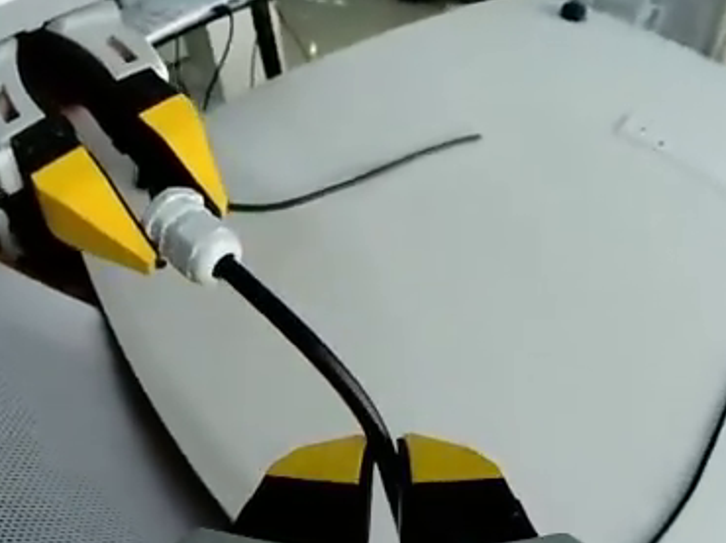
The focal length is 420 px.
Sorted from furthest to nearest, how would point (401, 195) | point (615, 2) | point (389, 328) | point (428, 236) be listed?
point (615, 2), point (401, 195), point (428, 236), point (389, 328)

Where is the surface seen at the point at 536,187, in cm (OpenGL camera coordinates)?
(17.3, 8.2, -38.2)

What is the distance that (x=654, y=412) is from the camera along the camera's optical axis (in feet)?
0.757

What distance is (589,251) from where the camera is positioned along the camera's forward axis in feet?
1.072

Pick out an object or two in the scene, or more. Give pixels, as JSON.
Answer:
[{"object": "cable", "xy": [307, 340]}]

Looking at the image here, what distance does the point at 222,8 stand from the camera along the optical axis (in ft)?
1.432

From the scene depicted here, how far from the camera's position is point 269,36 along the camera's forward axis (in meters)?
0.649

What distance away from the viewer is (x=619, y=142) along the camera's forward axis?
427mm

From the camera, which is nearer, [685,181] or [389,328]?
[389,328]

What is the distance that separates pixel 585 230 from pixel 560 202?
4.1cm

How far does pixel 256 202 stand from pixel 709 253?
0.461m

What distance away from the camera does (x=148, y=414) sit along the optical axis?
0.282 meters

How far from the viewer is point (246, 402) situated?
0.270 metres

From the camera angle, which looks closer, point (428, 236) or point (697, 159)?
point (428, 236)

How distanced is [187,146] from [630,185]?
0.432m

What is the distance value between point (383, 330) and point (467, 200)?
157mm

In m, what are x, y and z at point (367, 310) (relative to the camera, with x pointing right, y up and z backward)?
(0.004, -0.029, -0.311)

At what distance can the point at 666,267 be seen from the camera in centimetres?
30.6
